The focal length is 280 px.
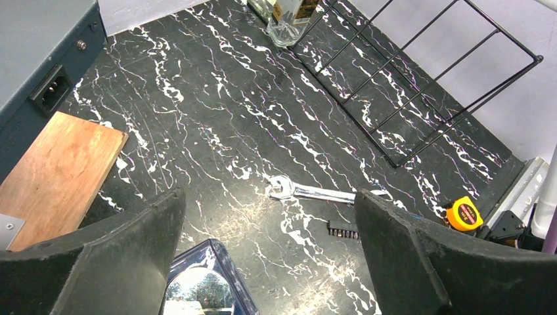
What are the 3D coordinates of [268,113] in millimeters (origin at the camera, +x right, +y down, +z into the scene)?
(-10, -91, 550)

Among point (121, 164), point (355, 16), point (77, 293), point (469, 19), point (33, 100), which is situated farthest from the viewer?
point (355, 16)

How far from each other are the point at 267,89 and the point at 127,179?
307 mm

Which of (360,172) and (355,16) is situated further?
(355,16)

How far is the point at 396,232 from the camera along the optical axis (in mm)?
100

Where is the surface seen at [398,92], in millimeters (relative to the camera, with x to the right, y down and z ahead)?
(286, -154, 646)

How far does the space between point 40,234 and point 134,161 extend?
6.17 inches

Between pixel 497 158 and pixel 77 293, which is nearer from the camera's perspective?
pixel 77 293

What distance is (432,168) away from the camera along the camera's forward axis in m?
0.577

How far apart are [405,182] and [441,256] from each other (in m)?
0.522

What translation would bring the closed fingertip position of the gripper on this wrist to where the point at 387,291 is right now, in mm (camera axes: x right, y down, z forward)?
(46, 33, -42)

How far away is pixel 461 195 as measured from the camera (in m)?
0.564

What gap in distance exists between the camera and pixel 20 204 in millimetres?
389

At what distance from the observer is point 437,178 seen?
57.0 centimetres

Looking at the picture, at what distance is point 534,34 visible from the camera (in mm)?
535

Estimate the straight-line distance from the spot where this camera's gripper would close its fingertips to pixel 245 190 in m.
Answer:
0.332

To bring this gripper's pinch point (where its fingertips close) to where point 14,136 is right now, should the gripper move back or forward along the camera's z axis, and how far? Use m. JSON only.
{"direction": "forward", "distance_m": 0.021}

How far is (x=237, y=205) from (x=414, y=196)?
33.7 cm

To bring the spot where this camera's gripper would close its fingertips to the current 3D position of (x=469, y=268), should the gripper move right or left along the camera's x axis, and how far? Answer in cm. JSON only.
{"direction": "right", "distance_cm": 4.7}

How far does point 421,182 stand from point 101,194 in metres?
0.568

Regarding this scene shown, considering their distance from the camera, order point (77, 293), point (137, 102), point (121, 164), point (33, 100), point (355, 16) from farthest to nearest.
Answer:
1. point (355, 16)
2. point (137, 102)
3. point (121, 164)
4. point (33, 100)
5. point (77, 293)

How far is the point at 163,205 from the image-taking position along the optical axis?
11.9 centimetres

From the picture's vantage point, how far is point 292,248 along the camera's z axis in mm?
453

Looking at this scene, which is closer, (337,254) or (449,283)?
(449,283)

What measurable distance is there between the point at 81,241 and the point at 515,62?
777 mm

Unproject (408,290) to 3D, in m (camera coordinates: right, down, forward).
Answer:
(0.044, 0.042, 0.091)

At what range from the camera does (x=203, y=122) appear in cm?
51.4
